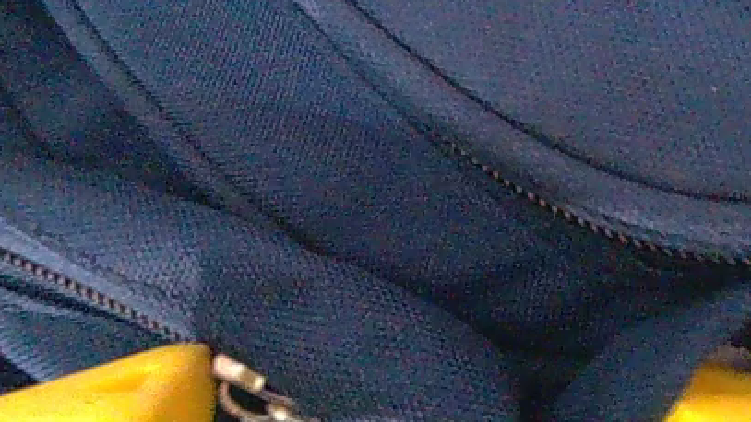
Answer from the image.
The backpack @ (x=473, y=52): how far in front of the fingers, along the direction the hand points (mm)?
13

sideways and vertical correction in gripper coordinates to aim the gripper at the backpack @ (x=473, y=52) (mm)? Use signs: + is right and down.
[6, -40]

